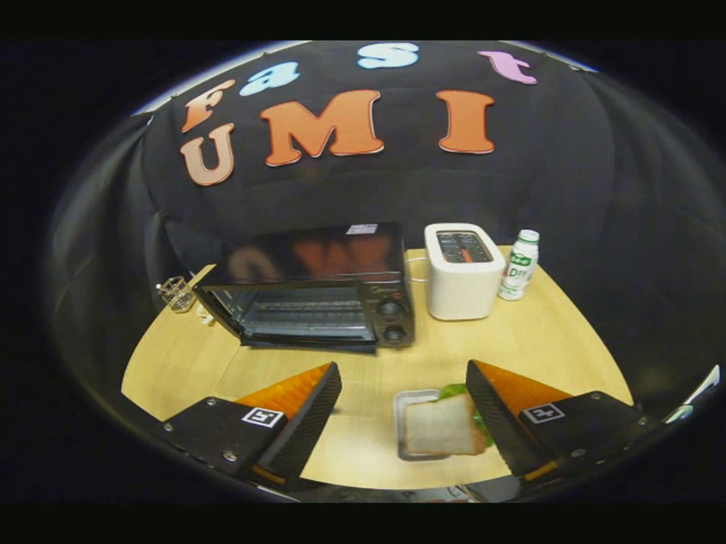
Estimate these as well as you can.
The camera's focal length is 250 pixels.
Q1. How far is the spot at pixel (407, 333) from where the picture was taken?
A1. Close to 367 mm.

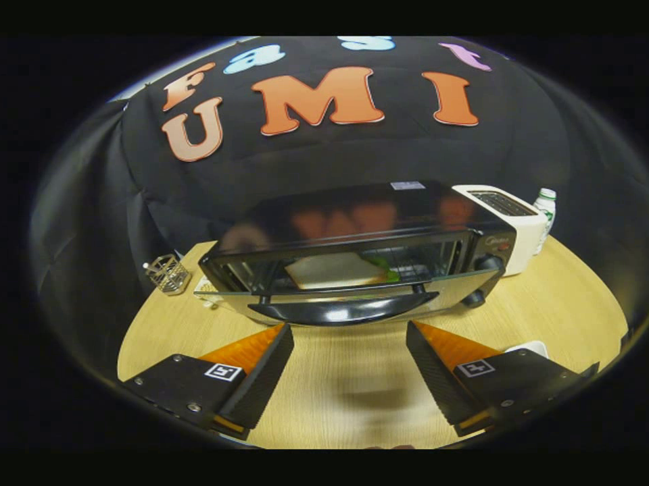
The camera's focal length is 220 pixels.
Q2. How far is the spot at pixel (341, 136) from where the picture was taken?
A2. Close to 548 mm.

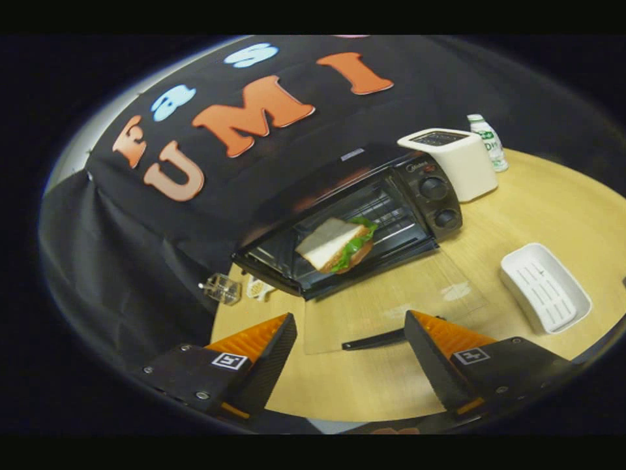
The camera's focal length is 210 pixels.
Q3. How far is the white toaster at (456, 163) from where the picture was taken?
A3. Close to 297 mm.

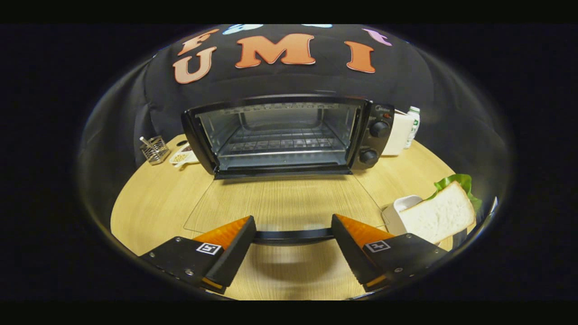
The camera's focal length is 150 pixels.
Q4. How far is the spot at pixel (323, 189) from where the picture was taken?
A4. Close to 291 mm.

